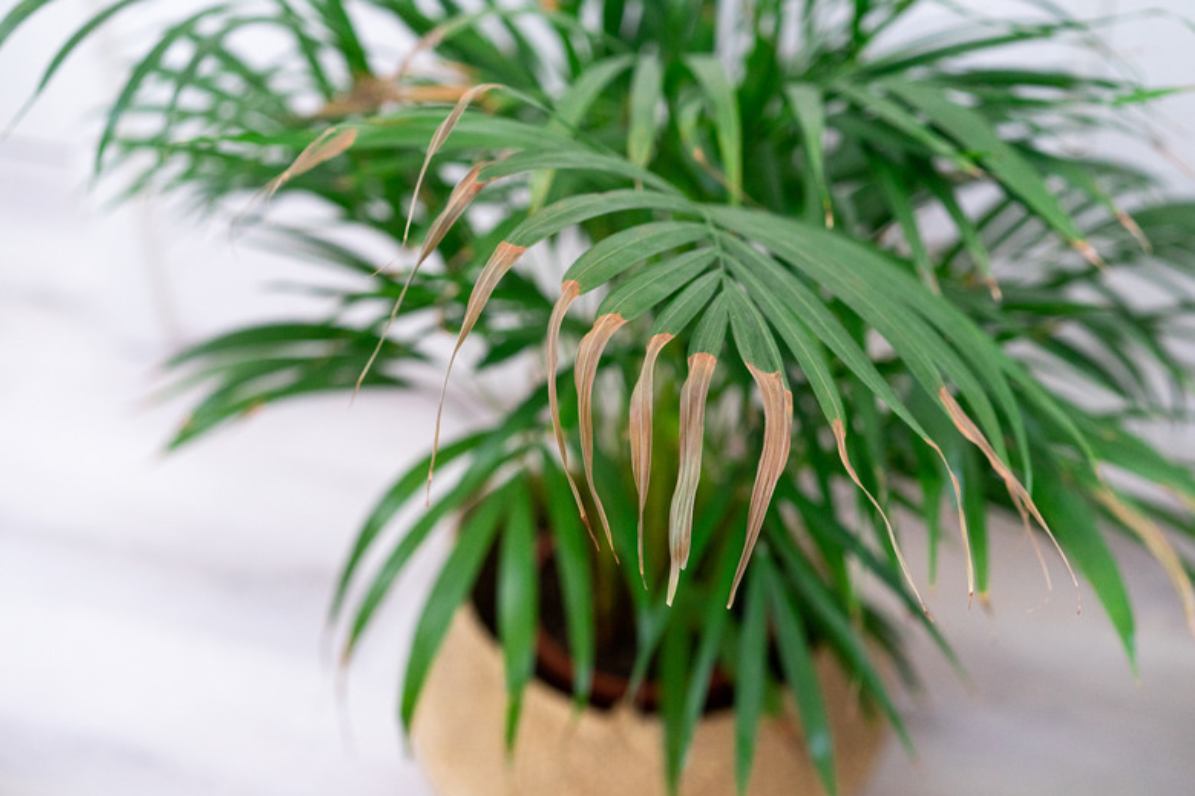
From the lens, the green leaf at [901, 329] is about 0.366 m away.
